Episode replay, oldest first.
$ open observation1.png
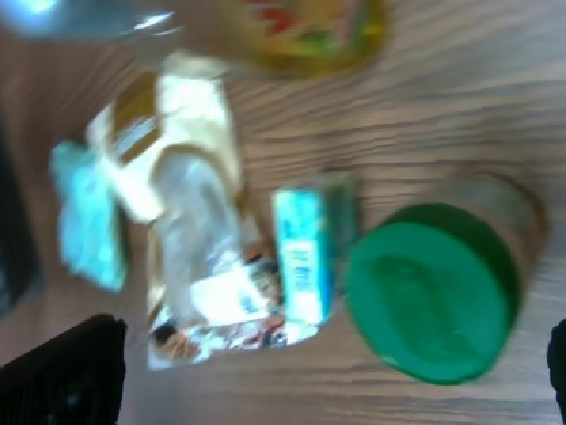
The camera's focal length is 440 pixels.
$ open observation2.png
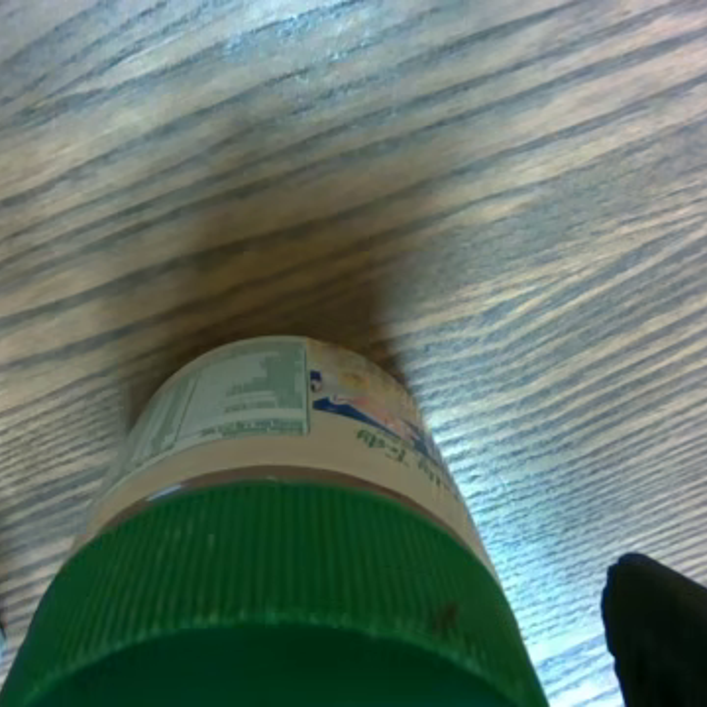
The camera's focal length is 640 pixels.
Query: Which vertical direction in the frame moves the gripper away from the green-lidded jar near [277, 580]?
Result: down
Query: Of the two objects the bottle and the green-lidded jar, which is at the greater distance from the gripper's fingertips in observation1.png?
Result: the bottle
